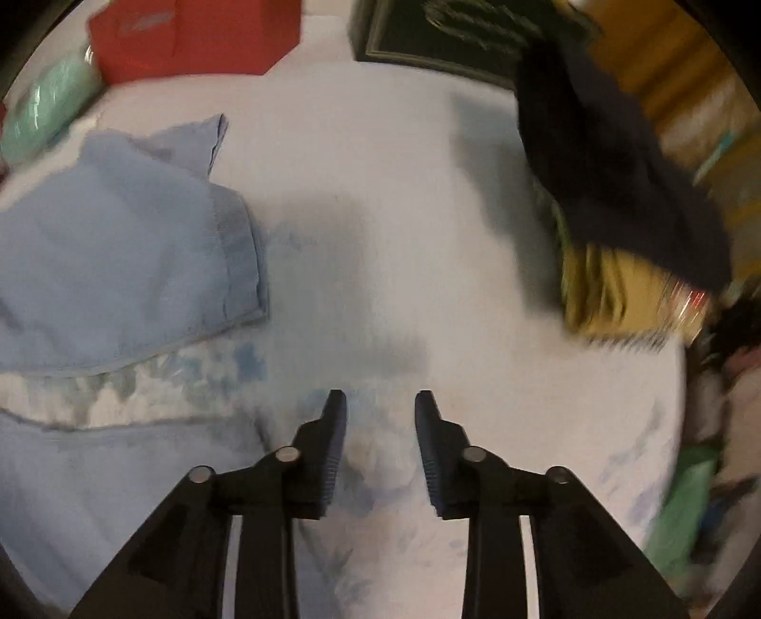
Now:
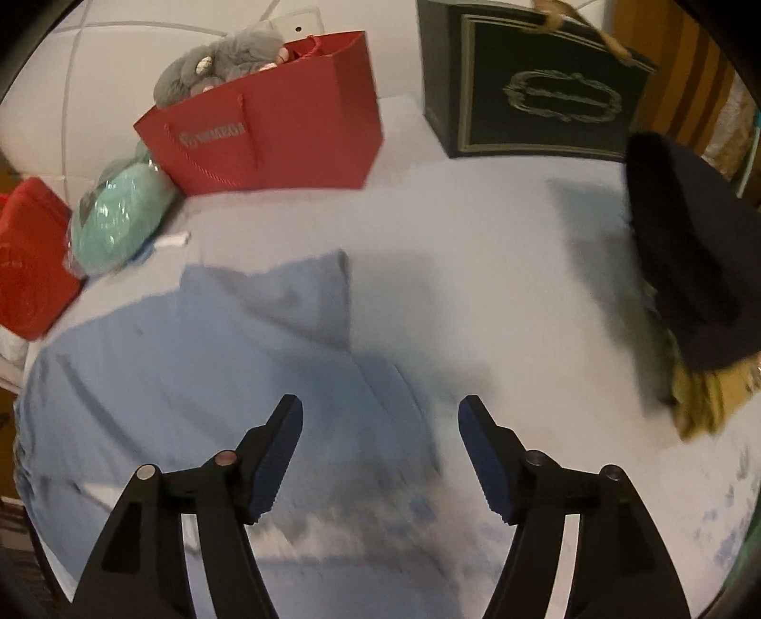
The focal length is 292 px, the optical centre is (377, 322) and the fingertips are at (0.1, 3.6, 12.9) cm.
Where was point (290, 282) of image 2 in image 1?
[169, 141]
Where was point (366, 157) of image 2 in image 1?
[276, 49]
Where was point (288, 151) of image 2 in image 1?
[206, 39]
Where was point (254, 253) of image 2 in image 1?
[151, 123]
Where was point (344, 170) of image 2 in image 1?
[253, 58]
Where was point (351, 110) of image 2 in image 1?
[271, 8]
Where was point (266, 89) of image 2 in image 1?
out of view
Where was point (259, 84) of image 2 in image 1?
out of view
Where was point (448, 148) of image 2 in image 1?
[356, 51]
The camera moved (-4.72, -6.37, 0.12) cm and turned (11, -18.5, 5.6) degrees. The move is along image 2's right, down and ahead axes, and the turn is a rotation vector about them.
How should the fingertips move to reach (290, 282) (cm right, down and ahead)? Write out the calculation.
In image 1: (169, 141)
Lens distortion: too large to triangulate
Estimated depth ~ 22.8 cm
Right of the camera ~ -7.1 cm
Down from the camera ~ -3.2 cm
Offset = (right, down, depth) - fingertips = (-7.1, -3.2, 22.8) - (0.1, 3.6, 12.9) = (-7.2, -6.8, 9.9) cm
Between the fingers? no
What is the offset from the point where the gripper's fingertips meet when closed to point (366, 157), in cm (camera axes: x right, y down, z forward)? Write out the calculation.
In image 1: (276, 49)
Lens distortion: too large to triangulate
Estimated depth ~ 25.7 cm
Right of the camera ~ -1.1 cm
Down from the camera ~ -16.4 cm
Offset = (right, down, depth) - fingertips = (-1.1, -16.4, 25.7) - (0.1, 3.6, 12.9) = (-1.2, -20.0, 12.8) cm
Between the fingers? no
